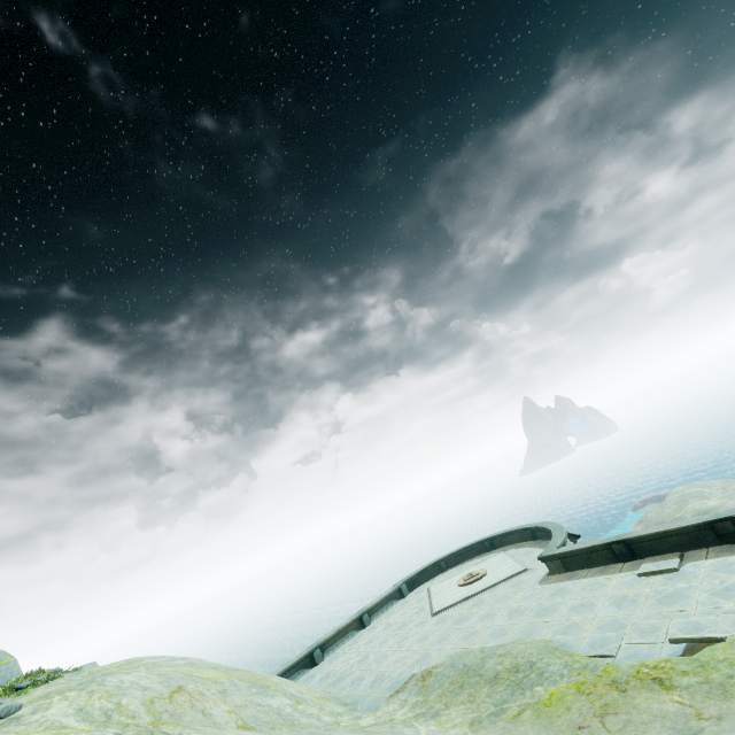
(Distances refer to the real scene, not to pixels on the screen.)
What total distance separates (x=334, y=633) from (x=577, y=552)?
1440 centimetres

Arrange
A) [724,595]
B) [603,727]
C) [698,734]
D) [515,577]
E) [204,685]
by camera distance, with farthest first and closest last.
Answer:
[515,577] → [204,685] → [724,595] → [603,727] → [698,734]

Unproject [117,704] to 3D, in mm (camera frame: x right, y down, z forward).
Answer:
(-6675, 9007, 9820)

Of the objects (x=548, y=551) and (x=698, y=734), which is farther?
(x=548, y=551)

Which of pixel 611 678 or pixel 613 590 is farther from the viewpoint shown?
pixel 613 590

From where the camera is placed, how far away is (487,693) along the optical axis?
33.1 feet

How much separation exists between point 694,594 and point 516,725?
23.4 ft

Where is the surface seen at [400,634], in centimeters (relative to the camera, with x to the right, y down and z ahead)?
(169, 1380, 1900)

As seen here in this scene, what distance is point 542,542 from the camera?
23.0 metres

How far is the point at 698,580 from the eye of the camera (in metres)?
11.6

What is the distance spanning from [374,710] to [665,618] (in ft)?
32.6

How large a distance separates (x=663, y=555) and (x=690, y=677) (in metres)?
8.02

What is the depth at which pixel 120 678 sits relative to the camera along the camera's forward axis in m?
11.1

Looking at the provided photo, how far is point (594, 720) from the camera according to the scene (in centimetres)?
755

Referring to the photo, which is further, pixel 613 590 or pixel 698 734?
pixel 613 590

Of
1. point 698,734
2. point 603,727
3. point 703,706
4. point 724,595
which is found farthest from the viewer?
point 724,595

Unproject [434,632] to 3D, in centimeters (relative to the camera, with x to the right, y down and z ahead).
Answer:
(315, 1243, 1725)

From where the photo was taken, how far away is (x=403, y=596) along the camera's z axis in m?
25.3

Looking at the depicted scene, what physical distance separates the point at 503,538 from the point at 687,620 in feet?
56.9

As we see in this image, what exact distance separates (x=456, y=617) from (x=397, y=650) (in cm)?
316

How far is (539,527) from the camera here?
23344 mm

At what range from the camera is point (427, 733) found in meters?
9.19

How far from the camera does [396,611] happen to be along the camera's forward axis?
75.8ft
